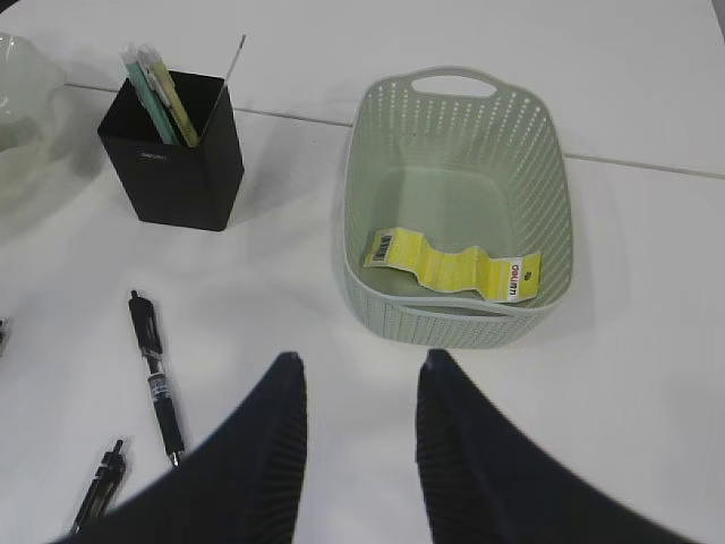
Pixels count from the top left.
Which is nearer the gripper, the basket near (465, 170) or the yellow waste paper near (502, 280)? yellow waste paper
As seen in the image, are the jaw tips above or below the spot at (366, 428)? above
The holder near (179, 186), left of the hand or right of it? left
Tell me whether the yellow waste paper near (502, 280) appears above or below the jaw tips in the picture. above
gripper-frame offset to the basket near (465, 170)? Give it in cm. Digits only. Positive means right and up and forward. [10.3, -7.1, 39.0]
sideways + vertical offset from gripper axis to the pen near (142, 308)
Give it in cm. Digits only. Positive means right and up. [-15.7, -13.9]
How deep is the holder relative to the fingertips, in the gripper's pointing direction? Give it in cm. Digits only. 30.6
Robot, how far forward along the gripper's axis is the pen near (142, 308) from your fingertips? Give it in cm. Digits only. 26.5
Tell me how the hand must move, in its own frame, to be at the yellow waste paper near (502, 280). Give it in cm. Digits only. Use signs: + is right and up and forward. [11.7, -12.9, 28.5]
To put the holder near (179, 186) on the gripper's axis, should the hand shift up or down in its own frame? down
